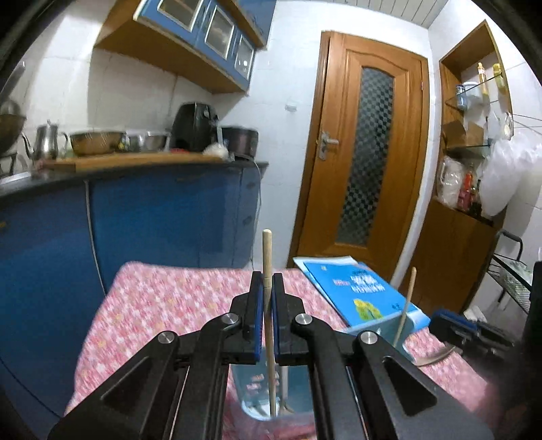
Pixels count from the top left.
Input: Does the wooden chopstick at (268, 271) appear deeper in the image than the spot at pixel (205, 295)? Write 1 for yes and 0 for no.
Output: 0
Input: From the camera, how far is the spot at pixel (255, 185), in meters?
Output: 1.365 m
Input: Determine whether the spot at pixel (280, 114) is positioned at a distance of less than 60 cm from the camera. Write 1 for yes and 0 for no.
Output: 0
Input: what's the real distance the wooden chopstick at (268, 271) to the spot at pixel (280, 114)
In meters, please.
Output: 1.487 m
